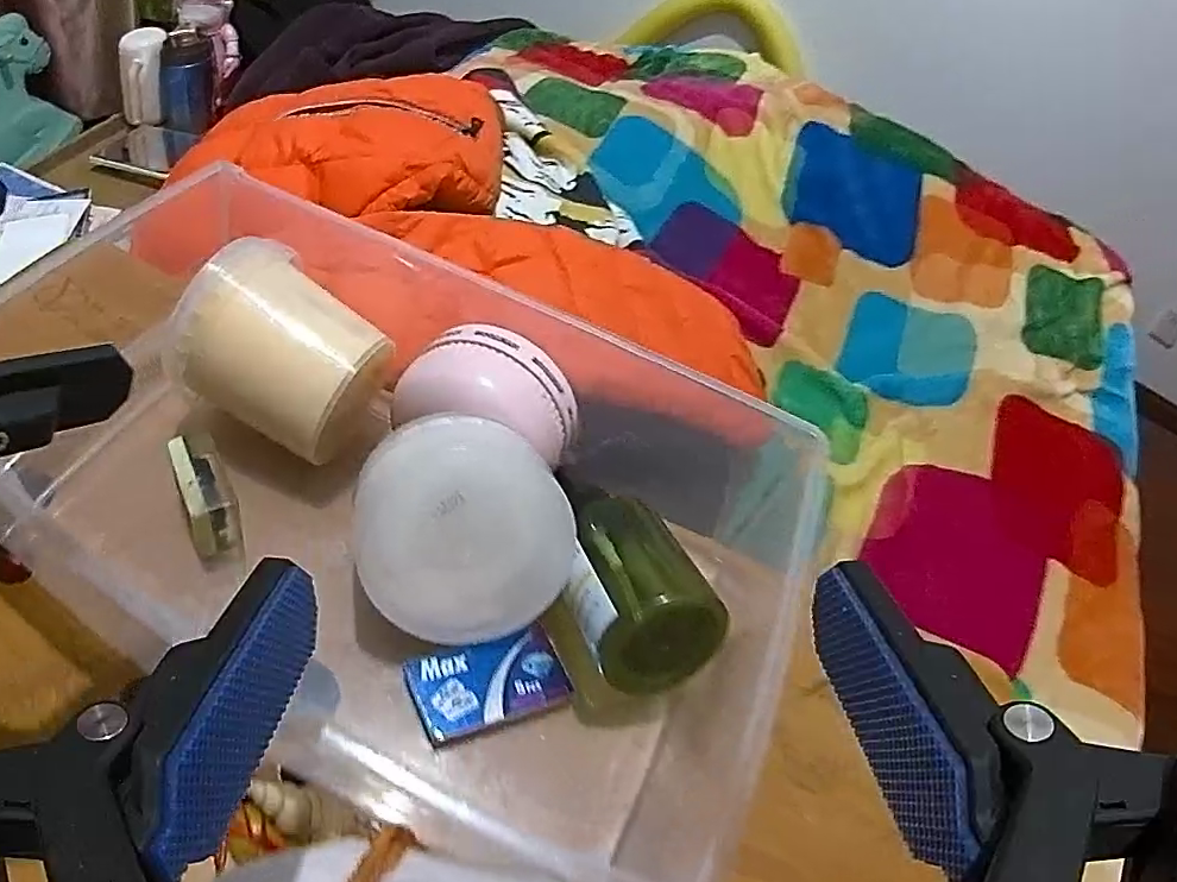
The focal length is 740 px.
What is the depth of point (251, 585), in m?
0.10
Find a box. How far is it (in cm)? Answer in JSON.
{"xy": [634, 811], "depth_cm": 19.6}
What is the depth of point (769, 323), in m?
0.64
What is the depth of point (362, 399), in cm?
25.2
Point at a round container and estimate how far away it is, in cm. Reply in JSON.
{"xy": [463, 522], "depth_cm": 20.1}
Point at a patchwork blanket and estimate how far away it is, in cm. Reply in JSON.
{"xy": [951, 328], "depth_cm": 60.6}
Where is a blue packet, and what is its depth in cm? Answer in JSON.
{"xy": [476, 688], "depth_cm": 20.8}
